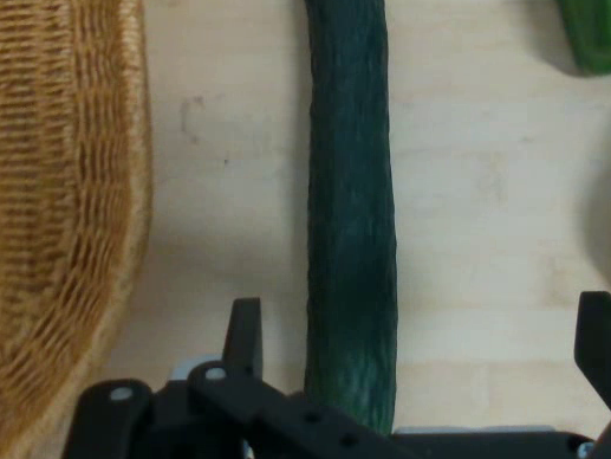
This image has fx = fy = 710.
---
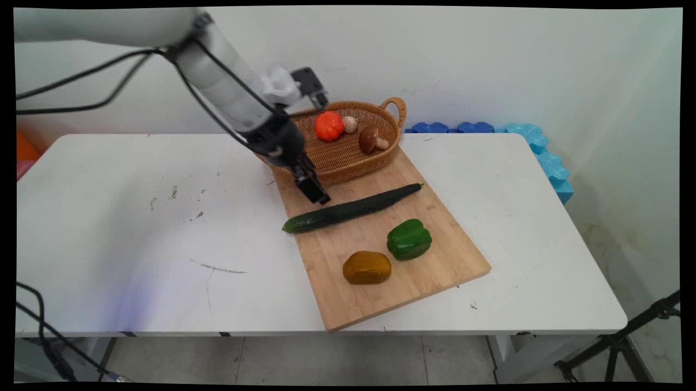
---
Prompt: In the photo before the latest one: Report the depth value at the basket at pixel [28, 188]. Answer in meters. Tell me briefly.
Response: The basket at pixel [28, 188] sits 0.332 meters from the camera.

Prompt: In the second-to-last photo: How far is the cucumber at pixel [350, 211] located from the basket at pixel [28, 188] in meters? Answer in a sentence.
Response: From the cucumber at pixel [350, 211] to the basket at pixel [28, 188] it is 0.150 meters.

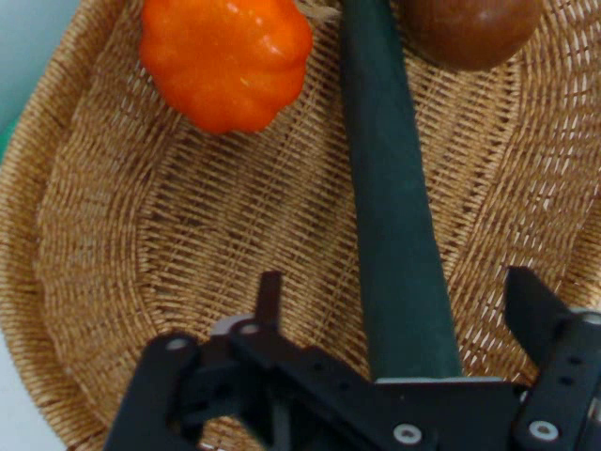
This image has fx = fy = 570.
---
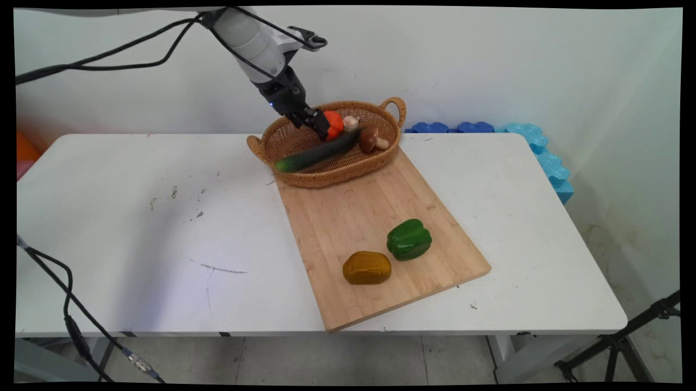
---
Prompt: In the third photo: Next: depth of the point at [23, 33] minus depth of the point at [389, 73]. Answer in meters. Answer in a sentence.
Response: Behind the point at [389, 73], at a greater camera distance, sits the point at [23, 33], by 0.048 meters.

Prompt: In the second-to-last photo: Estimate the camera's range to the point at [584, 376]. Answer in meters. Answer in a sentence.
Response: The distance between the camera and the point at [584, 376] comes out to 0.110 meters.

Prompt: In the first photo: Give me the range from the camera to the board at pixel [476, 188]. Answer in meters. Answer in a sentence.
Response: The range from the camera to the board at pixel [476, 188] is 0.339 meters.

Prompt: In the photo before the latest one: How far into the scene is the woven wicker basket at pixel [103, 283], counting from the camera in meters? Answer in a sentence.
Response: The distance from the camera to the woven wicker basket at pixel [103, 283] is 0.299 meters.

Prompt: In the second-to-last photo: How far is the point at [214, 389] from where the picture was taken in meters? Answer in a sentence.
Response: In camera coordinates, the point at [214, 389] has a depth of 0.131 meters.

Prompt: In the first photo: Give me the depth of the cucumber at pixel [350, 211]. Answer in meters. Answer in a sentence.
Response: Seen from the camera, the cucumber at pixel [350, 211] lies at a depth of 0.299 meters.

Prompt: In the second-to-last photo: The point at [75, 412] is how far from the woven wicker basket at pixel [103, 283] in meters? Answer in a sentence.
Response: In the real scene, the woven wicker basket at pixel [103, 283] and the point at [75, 412] are separated by 0.071 meters, point to point.

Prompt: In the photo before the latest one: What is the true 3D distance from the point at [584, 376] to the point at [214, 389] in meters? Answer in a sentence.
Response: The real-world distance between the point at [584, 376] and the point at [214, 389] is approximately 0.078 meters.

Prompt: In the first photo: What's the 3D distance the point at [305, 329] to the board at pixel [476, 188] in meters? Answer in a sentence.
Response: As the crow flies, the point at [305, 329] to the board at pixel [476, 188] is 0.105 meters.

